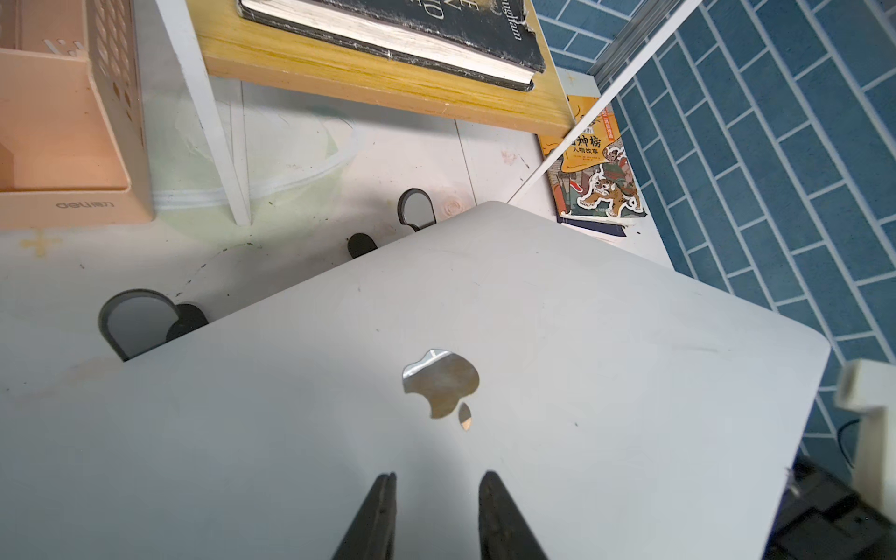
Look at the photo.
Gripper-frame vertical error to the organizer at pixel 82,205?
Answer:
up 4.2 centimetres
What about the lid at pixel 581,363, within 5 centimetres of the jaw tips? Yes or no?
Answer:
no
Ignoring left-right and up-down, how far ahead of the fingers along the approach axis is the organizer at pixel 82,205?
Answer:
17.3 centimetres
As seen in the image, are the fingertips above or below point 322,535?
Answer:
above
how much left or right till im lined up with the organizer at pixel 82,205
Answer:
left 26.1 centimetres
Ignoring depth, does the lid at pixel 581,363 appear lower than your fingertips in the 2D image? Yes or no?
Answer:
no
